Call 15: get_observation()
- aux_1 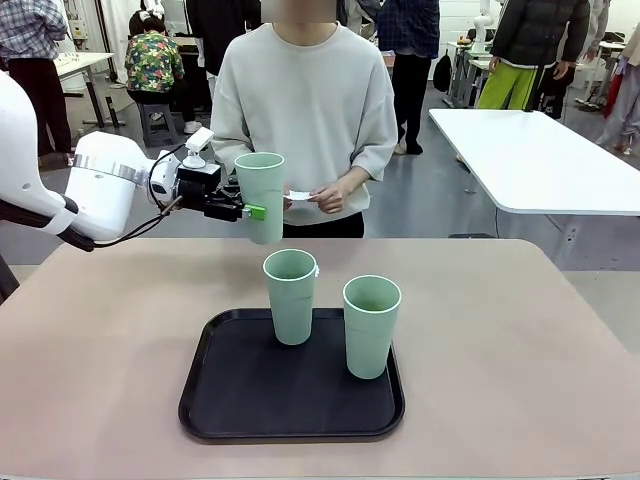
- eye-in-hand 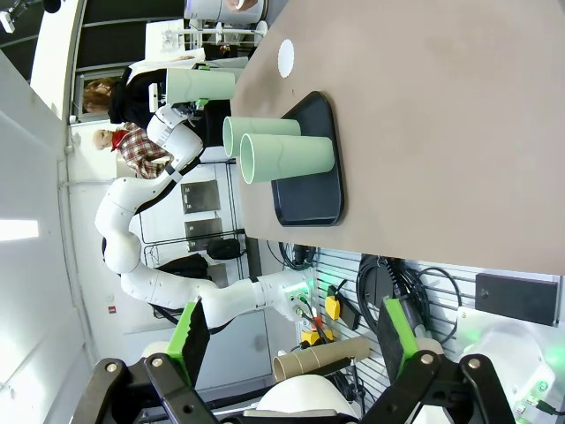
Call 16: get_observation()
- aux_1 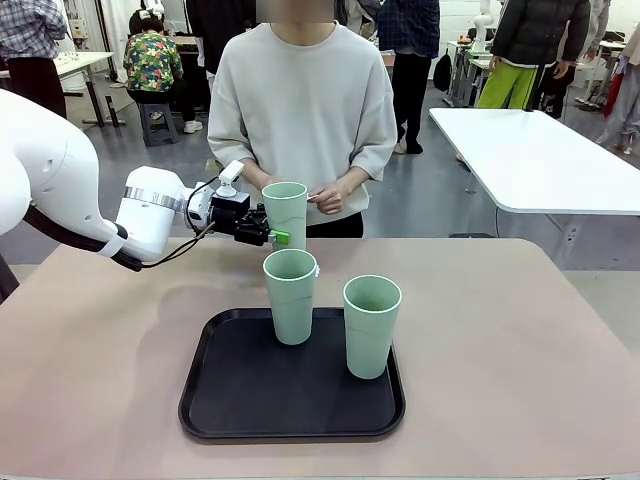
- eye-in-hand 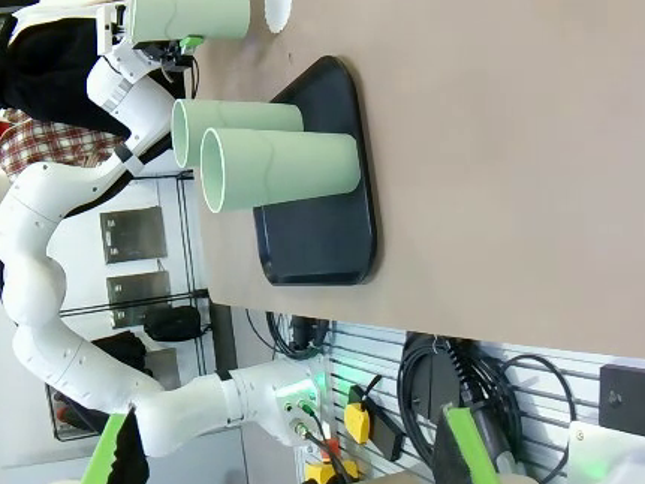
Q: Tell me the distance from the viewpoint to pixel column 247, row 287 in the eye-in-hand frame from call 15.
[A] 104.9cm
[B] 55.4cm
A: [A] 104.9cm
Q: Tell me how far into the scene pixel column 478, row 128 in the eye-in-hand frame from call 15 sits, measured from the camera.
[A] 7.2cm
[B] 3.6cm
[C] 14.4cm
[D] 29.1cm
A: [D] 29.1cm
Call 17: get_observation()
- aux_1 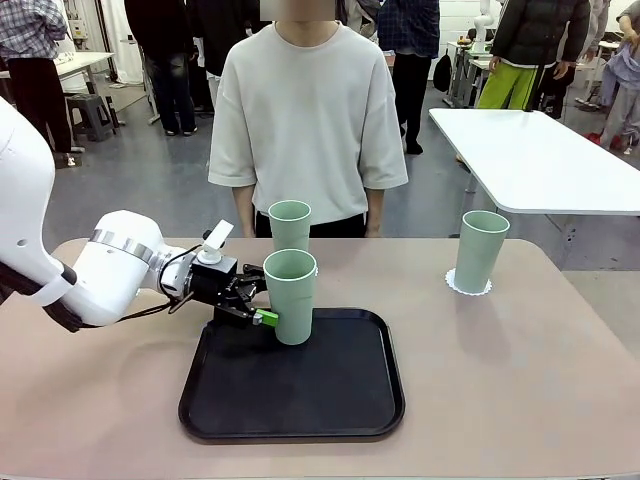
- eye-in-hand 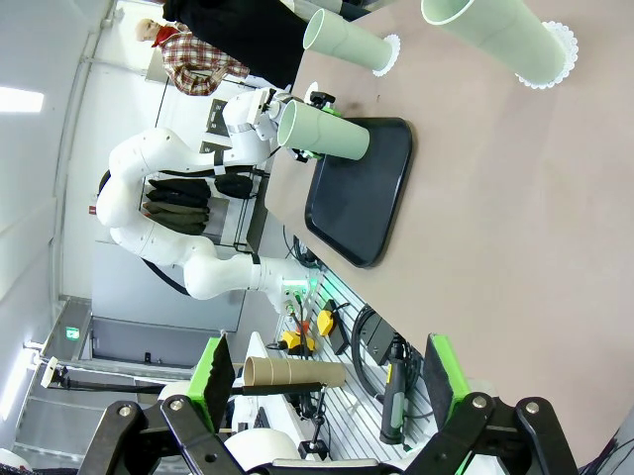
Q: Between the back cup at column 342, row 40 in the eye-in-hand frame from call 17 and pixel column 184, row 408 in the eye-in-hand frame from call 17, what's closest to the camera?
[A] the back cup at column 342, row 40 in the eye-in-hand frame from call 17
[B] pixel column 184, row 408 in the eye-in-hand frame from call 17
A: [B] pixel column 184, row 408 in the eye-in-hand frame from call 17
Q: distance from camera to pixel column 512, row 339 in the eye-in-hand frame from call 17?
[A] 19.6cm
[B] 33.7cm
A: [B] 33.7cm
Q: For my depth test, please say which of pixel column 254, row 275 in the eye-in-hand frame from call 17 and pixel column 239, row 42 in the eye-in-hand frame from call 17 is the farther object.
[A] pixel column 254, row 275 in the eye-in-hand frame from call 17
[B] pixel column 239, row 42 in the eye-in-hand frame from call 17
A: [B] pixel column 239, row 42 in the eye-in-hand frame from call 17
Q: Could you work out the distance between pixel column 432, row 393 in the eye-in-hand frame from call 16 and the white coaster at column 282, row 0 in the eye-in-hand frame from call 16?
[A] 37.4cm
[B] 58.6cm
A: [B] 58.6cm
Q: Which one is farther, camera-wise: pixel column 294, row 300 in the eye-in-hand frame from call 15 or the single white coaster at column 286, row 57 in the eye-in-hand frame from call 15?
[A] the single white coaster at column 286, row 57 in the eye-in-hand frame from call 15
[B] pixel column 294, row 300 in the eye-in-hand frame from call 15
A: [B] pixel column 294, row 300 in the eye-in-hand frame from call 15
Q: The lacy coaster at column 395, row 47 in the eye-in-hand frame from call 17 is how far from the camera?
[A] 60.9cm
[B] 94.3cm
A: [A] 60.9cm
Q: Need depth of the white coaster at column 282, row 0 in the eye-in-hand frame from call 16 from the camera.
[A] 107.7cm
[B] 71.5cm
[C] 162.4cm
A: [B] 71.5cm
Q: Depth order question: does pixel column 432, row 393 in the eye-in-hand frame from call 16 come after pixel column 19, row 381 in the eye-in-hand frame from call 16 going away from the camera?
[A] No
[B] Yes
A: [A] No
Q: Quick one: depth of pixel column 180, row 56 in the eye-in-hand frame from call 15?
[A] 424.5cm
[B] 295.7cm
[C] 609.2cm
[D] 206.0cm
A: [D] 206.0cm
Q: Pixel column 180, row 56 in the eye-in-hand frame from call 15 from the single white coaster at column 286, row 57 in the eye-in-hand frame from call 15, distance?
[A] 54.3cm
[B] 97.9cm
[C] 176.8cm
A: [C] 176.8cm
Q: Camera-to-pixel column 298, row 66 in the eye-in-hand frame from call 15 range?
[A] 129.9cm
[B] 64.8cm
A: [B] 64.8cm
